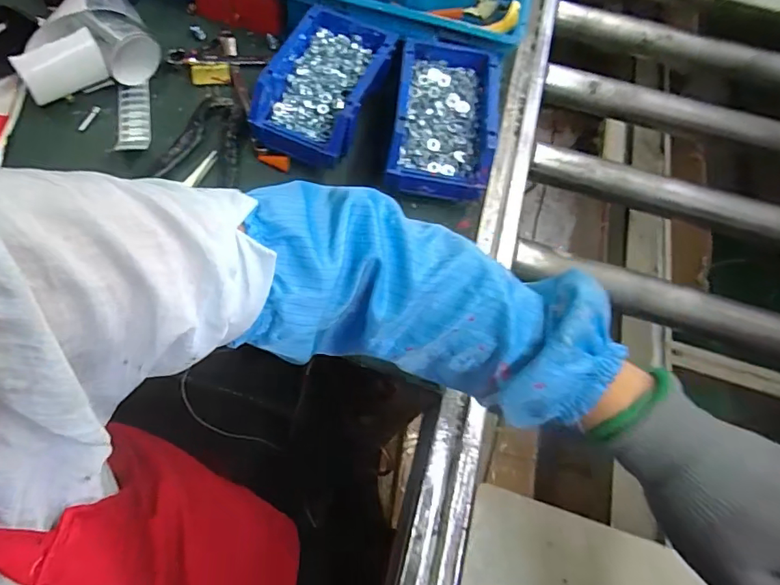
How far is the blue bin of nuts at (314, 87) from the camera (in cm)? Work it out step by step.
Edge pixels: (349, 15), (281, 154)
Actual size ≈ 16.9 cm
Apparent size = √((349 − 281)² + (154 − 15)²) = 155 px
Focal length ≈ 480 px
Distance = focal length × actual size / apparent size = 480 × 16.9 / 155 = 52.3 cm
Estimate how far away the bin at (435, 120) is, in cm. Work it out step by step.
Edge pixels: (456, 43), (433, 199)
Actual size ≈ 16.9 cm
Apparent size = √((456 − 433)² + (199 − 43)²) = 158 px
Distance = focal length × actual size / apparent size = 480 × 16.9 / 158 = 51.3 cm
